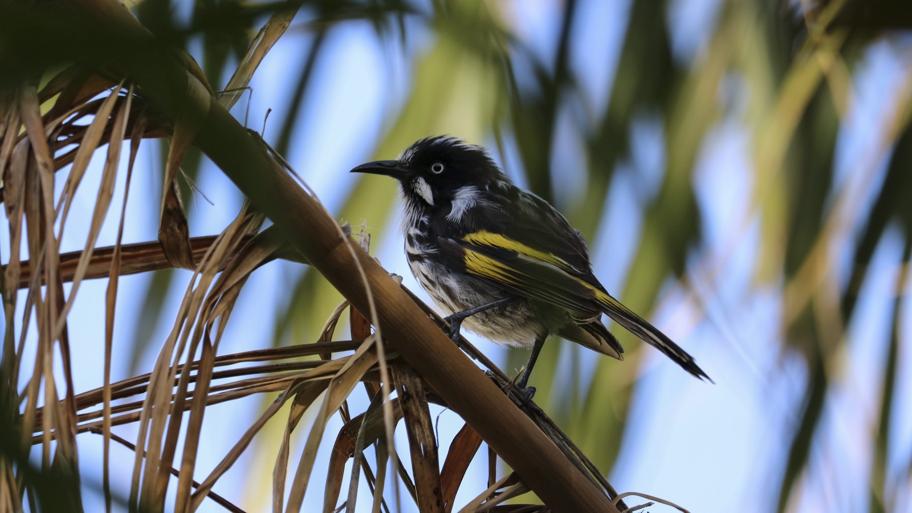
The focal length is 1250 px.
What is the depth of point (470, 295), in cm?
50.7
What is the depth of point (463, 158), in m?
0.567
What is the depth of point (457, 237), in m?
0.511
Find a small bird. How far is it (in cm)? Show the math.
Location: (504, 256)
Endpoints: (378, 161), (709, 379)
Size in the image = sqrt((709 - 378)**2 + (379 - 161)**2) = 396 px
True size ~ 16.2 cm
Distance = focal length * true size / size in the image = 1250 * 16.2 / 396 = 51.1 cm
